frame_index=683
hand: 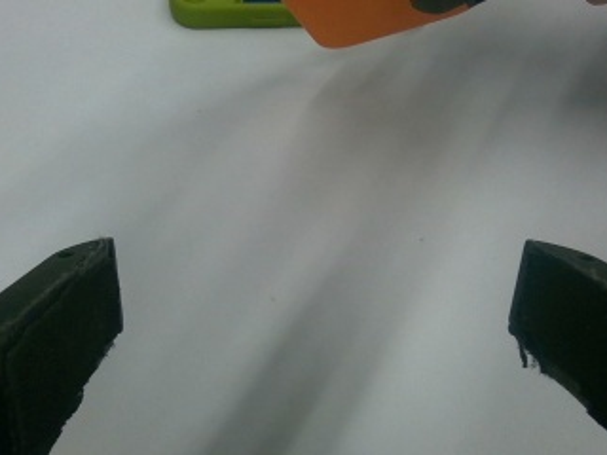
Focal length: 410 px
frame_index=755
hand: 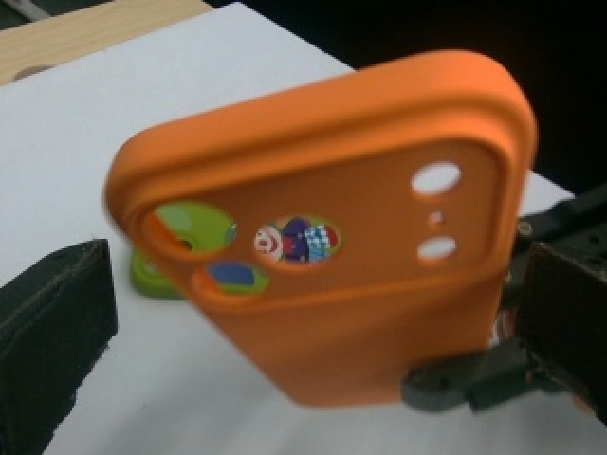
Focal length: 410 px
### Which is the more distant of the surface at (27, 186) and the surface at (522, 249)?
surface at (27, 186)

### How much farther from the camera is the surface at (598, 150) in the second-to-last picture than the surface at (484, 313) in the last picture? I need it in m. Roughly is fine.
0.11

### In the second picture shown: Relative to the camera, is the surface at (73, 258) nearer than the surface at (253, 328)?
yes

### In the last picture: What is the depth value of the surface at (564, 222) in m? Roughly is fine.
0.15

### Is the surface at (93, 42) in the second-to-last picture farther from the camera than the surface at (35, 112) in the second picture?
no

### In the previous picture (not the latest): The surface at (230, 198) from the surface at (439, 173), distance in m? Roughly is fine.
0.10

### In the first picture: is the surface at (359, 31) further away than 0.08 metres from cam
yes

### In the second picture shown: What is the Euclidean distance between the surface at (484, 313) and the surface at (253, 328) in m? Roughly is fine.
0.06

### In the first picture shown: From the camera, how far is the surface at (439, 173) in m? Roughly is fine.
0.21

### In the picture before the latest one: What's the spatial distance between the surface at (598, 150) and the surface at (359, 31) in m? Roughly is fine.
0.15

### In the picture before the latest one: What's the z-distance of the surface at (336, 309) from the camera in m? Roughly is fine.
0.17

